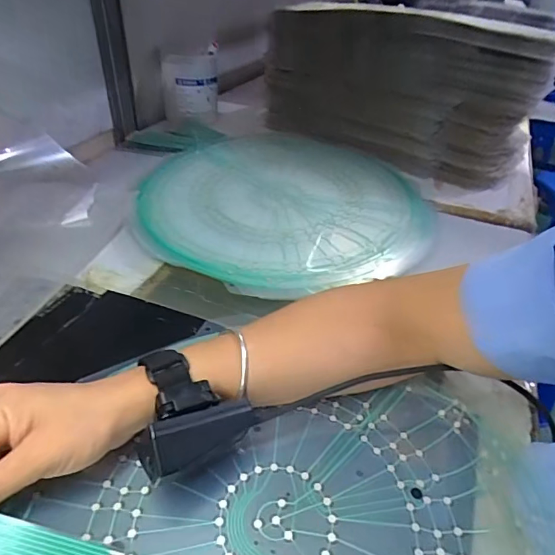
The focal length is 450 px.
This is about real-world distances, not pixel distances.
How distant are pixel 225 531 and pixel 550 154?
2494 mm

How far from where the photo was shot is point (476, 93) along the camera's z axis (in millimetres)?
611

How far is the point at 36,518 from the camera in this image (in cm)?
27.1

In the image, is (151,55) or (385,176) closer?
(385,176)

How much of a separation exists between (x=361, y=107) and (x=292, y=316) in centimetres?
46.6

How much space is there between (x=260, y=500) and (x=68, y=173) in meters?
0.522

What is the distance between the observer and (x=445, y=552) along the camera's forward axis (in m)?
0.270

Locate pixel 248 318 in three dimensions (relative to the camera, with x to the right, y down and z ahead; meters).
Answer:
(-0.027, 0.039, 0.427)

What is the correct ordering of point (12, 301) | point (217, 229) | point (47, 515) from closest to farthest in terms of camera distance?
point (47, 515) < point (12, 301) < point (217, 229)

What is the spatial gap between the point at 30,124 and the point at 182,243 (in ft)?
0.913

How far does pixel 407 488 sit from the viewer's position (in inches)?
11.82

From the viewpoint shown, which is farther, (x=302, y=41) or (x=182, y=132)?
(x=182, y=132)

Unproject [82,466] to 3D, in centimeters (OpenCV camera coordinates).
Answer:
(-11.7, 11.3, 27.0)

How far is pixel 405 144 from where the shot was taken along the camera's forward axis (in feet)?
2.219

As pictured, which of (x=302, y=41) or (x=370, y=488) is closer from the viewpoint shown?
(x=370, y=488)

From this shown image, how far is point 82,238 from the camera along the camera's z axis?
0.547 meters

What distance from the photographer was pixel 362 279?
46.9 centimetres

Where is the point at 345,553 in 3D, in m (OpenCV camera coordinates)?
(0.041, 0.164, 0.268)

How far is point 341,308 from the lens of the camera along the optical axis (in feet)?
1.140

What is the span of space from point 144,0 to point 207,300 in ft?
2.447

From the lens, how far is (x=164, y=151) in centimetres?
71.6

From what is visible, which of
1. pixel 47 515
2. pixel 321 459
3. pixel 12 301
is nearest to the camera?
pixel 47 515

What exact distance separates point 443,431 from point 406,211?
0.313 meters
